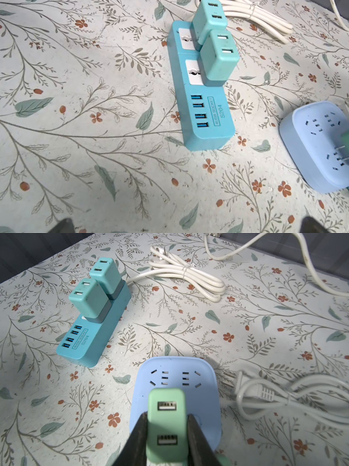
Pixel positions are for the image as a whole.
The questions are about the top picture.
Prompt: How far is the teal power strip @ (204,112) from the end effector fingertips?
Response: 15.3 cm

